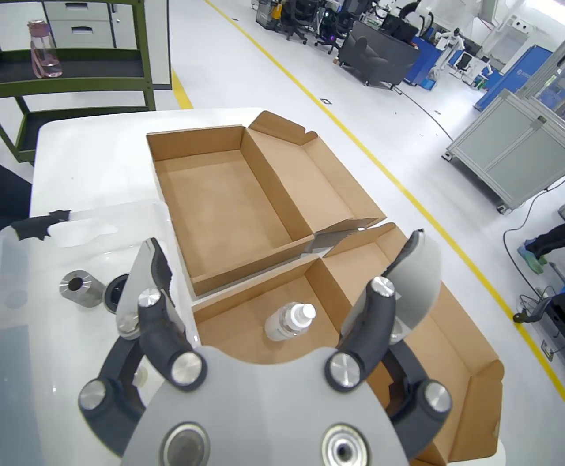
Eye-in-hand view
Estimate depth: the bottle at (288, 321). 24 cm
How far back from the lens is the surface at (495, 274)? 139 cm
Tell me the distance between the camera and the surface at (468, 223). 163 cm
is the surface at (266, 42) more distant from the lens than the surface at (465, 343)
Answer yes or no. yes
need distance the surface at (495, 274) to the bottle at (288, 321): 197 cm
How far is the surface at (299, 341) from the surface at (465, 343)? 33 cm
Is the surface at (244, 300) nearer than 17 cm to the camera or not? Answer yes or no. no
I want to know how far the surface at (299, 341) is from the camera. 33 cm
